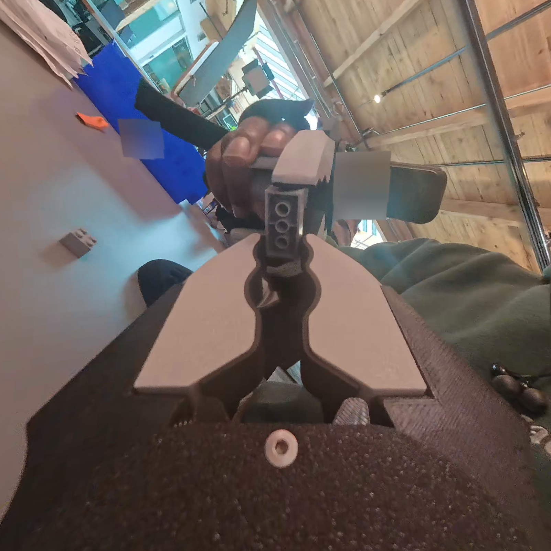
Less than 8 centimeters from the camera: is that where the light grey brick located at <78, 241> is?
no

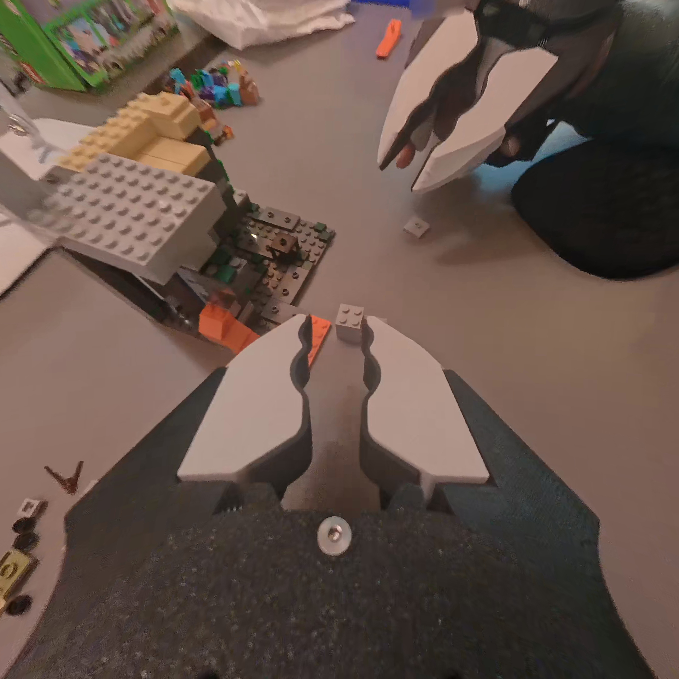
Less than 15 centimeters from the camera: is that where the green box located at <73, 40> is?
no

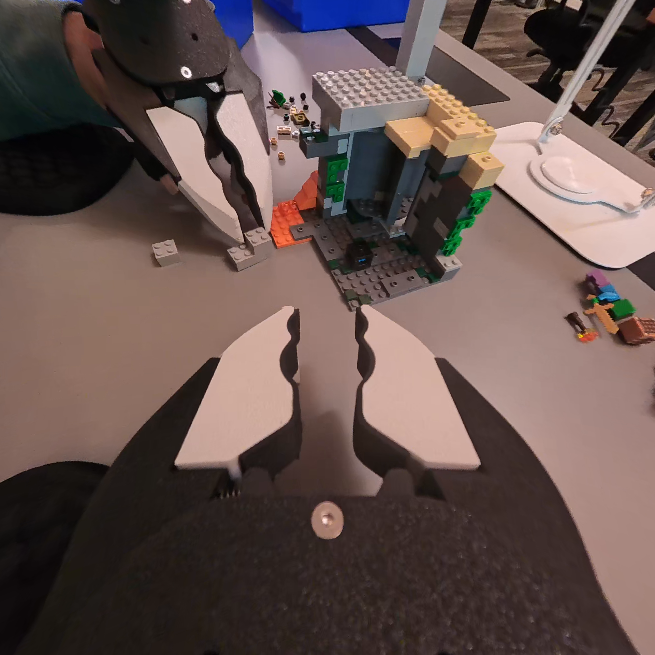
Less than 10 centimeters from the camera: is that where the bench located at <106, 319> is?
no

